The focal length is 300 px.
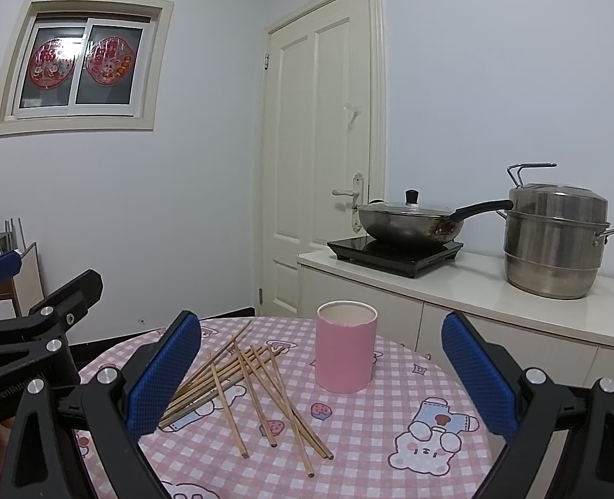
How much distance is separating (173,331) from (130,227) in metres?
1.626

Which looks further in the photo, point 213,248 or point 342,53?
point 213,248

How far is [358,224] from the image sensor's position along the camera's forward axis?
4.208ft

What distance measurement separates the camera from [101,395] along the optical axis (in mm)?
61

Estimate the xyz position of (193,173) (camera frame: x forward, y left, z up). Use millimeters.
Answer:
(1612, 664, 431)

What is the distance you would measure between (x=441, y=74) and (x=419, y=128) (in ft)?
0.782

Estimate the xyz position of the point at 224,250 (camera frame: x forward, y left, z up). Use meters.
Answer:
(1.838, 0.517, -0.013)

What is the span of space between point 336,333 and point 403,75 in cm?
108.3

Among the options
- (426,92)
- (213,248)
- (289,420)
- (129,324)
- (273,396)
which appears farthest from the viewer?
(213,248)

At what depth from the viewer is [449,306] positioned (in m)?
0.525

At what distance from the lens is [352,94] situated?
120.5 cm

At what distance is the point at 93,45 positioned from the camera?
107.6 centimetres

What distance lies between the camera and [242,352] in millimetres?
453

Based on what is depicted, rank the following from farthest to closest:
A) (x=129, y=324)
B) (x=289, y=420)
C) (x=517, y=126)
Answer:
(x=129, y=324) → (x=517, y=126) → (x=289, y=420)

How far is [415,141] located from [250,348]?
3.096 feet

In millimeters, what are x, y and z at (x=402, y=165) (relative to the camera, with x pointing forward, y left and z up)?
(1089, -369, 322)

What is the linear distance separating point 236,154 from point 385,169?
1016 millimetres

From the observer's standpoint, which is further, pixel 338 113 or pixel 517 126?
pixel 338 113

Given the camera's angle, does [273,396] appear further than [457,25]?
No

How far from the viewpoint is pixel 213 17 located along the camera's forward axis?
1420 mm

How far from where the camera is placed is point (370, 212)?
783mm

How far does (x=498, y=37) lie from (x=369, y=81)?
0.591m

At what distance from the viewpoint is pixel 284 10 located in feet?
4.817
